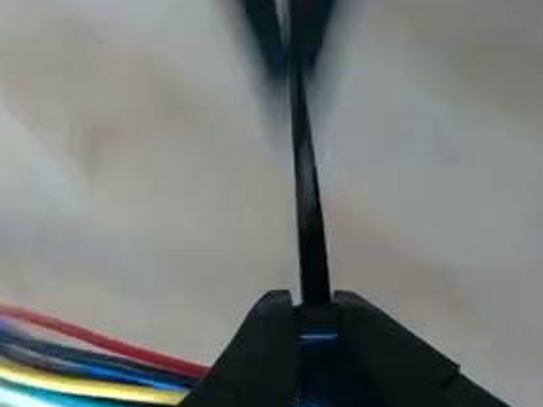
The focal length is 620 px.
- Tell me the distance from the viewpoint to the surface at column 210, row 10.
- Roughly 0.216 metres from the viewpoint.
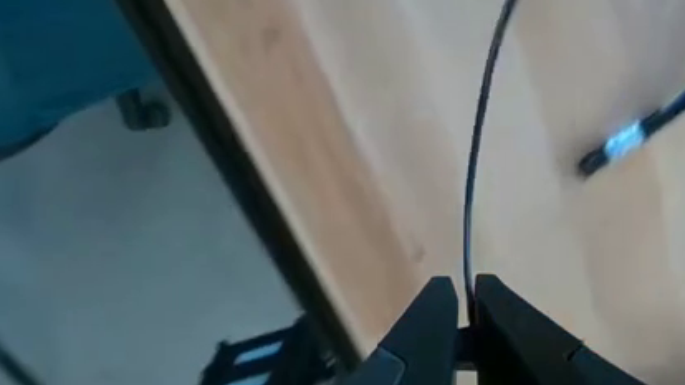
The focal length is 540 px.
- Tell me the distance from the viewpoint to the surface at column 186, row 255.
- Roughly 1.296 metres from the viewpoint.
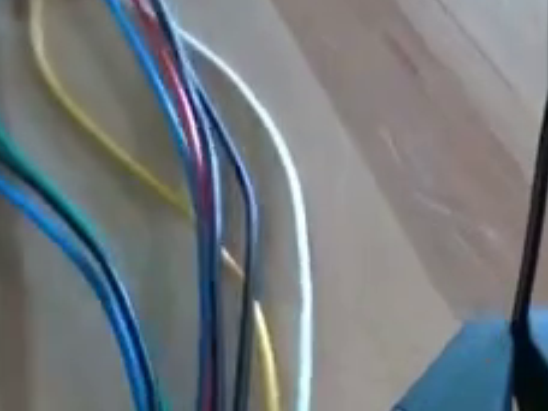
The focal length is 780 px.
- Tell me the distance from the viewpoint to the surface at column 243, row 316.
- Roughly 0.162 metres from the viewpoint.
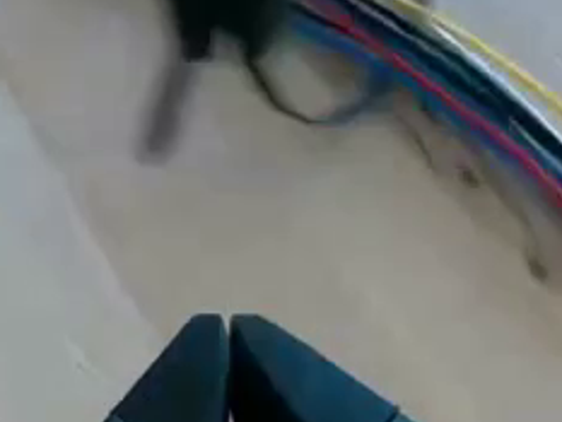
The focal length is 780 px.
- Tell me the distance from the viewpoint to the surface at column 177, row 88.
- Roughly 0.196 metres from the viewpoint.
